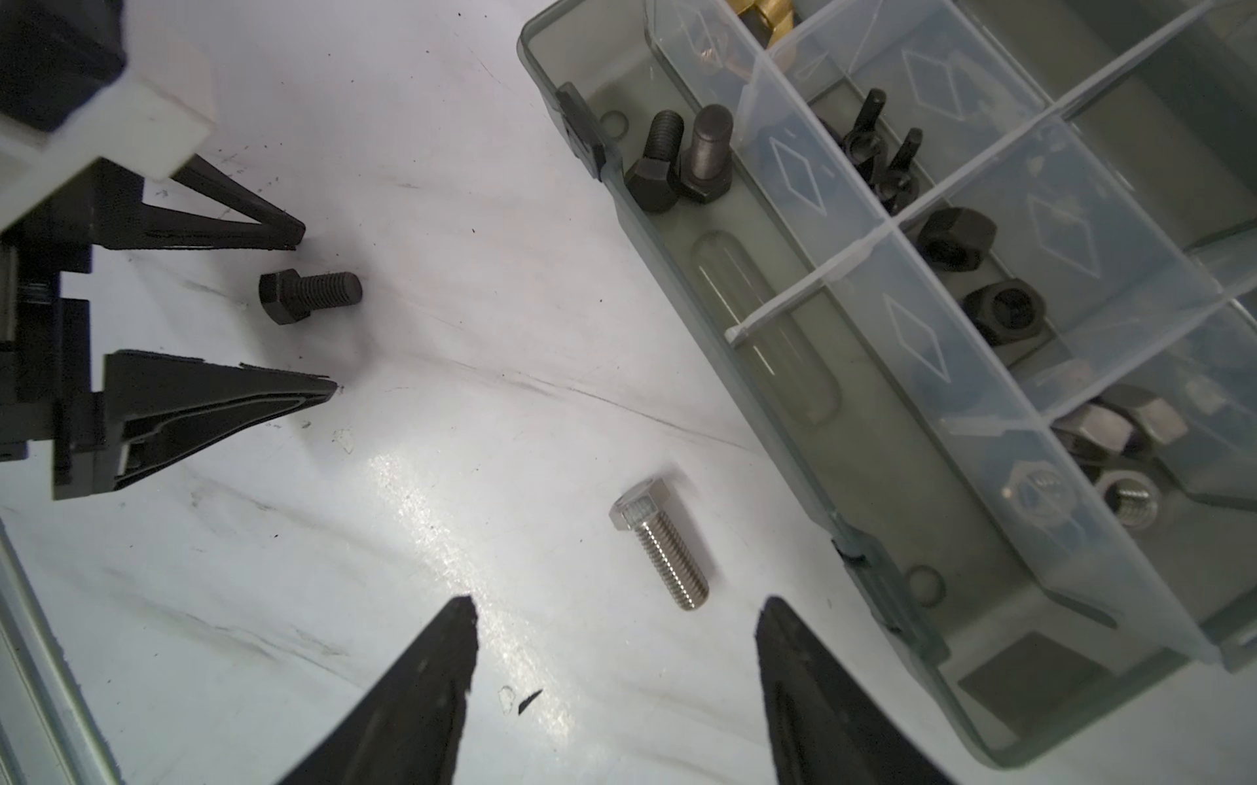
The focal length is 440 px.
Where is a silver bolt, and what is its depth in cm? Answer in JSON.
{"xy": [662, 549], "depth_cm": 18.2}
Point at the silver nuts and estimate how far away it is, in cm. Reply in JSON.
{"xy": [1121, 428], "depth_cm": 15.9}
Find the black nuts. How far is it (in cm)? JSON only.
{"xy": [955, 239], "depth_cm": 17.7}
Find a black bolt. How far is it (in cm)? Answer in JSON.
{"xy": [308, 294], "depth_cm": 21.3}
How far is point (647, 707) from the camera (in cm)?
19.0
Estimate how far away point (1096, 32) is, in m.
0.172
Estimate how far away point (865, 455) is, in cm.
19.2
